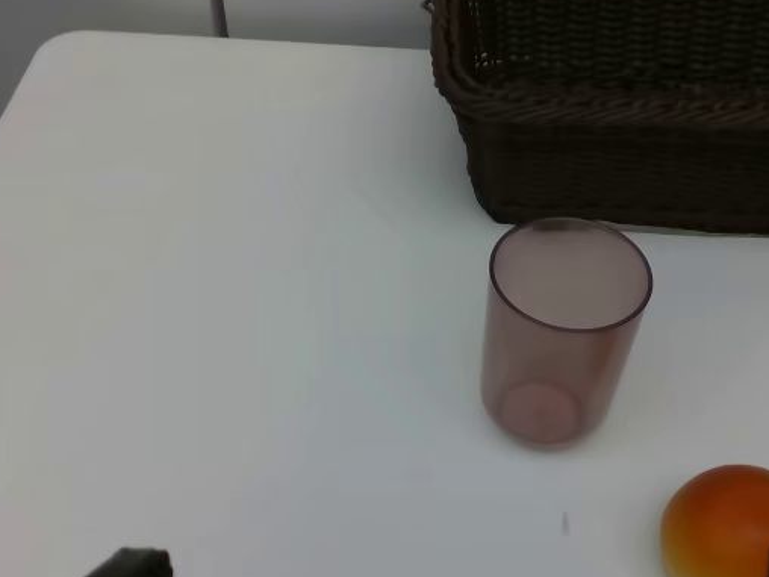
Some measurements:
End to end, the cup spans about 109 mm.
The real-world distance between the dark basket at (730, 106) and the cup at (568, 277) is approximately 128 mm.
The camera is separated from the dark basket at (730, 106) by 469 mm.
